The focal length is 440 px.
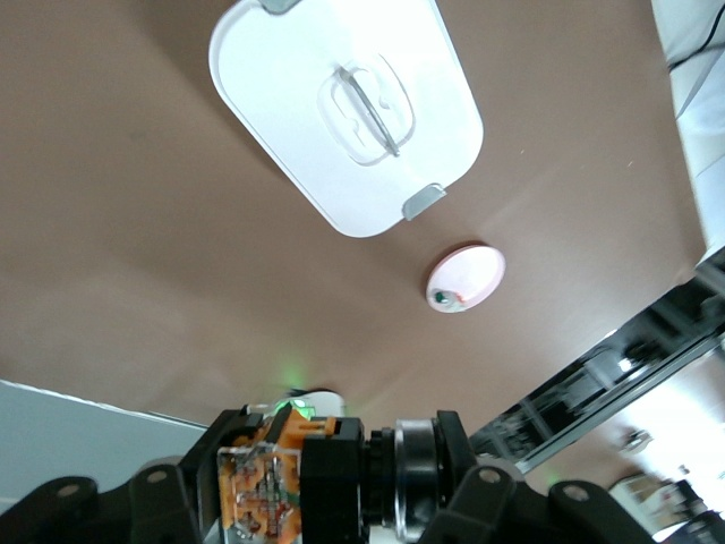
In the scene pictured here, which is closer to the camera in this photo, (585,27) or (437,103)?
(437,103)

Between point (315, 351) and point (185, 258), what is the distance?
369 mm

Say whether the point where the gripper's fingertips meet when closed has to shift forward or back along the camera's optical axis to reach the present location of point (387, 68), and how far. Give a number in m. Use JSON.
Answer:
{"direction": "forward", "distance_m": 0.319}

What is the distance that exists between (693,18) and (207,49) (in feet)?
2.646

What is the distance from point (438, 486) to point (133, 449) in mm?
1062

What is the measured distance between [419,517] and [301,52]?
0.445 m

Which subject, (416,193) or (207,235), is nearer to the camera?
(416,193)

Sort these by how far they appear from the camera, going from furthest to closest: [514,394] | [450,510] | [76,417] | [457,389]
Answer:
1. [514,394]
2. [457,389]
3. [76,417]
4. [450,510]

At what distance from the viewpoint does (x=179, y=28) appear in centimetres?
52.8

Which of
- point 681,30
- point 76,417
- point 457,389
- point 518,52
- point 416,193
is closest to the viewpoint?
point 416,193

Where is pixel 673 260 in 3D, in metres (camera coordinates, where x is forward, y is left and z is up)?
(1.232, -0.870, 0.047)

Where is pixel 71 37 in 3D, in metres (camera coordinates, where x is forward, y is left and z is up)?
(0.500, 0.338, 0.274)

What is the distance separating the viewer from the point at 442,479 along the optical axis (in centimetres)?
12.9

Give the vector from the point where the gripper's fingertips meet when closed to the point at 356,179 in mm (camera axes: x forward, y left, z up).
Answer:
(393, 2, 185)

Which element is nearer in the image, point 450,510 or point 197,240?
point 450,510

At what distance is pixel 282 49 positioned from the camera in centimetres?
43.7

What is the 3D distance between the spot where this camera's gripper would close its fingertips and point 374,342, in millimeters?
868

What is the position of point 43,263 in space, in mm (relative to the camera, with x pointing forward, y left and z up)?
(652, 483, 20)

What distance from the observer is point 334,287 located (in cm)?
87.4

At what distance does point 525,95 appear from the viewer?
740 mm

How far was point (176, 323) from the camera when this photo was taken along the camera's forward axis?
803mm

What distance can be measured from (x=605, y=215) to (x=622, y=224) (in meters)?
0.081

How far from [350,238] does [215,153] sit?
0.281 meters

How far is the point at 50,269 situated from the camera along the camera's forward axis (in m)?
0.662

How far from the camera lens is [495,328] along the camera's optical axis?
115.0 centimetres

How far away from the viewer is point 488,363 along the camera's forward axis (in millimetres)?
1253

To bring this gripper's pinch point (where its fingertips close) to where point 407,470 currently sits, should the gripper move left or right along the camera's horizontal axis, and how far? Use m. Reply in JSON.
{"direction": "right", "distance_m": 0.022}
